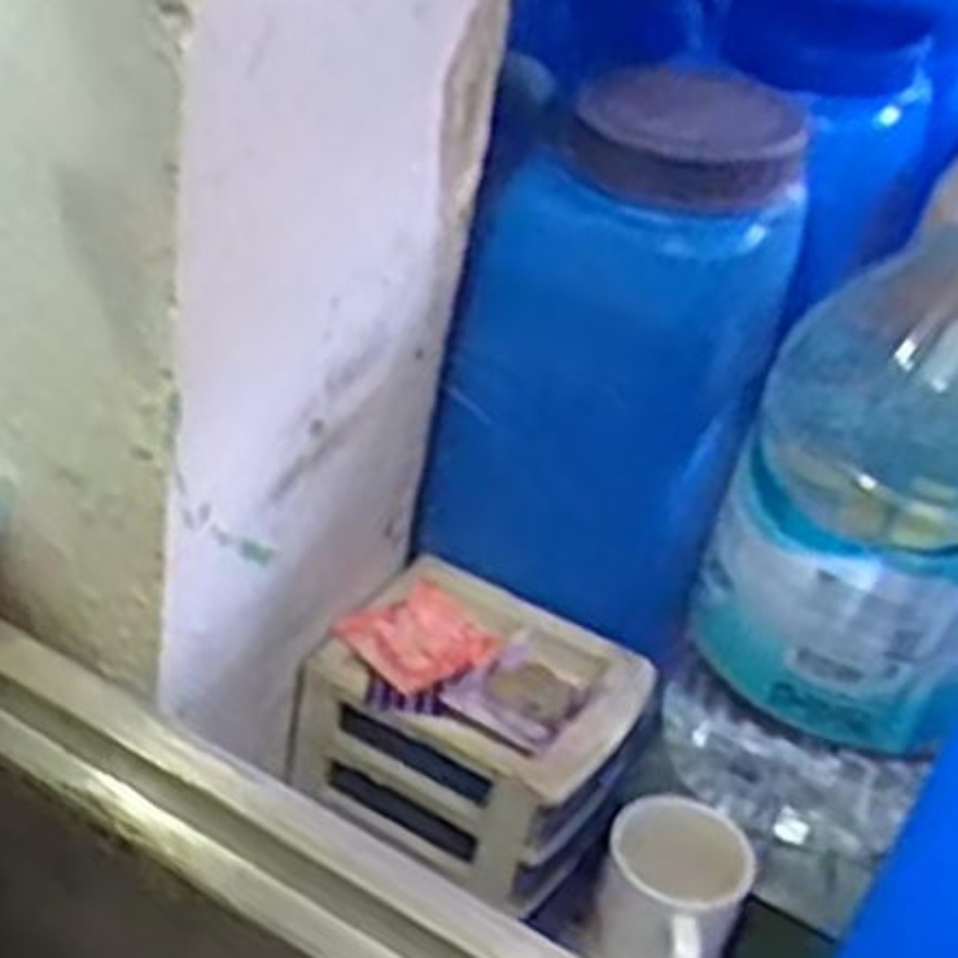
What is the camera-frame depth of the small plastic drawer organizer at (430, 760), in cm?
94.5
